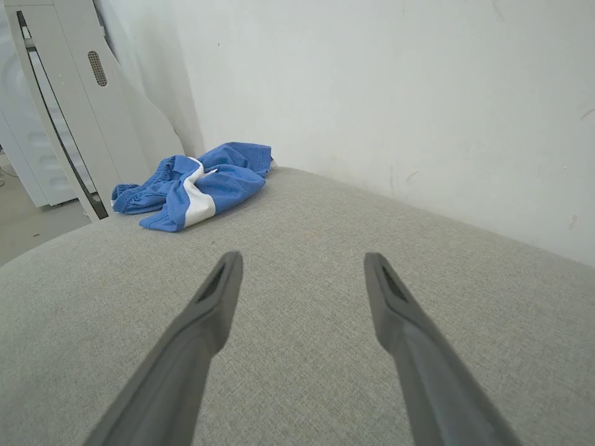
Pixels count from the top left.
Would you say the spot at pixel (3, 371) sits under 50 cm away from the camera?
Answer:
yes
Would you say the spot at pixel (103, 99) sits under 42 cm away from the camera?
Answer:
no
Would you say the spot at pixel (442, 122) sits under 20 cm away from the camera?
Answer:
no
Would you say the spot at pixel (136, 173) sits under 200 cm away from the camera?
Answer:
yes
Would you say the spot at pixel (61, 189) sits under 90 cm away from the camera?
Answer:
no
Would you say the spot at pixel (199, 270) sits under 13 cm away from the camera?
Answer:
no
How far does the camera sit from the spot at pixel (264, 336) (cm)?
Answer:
21.2 cm
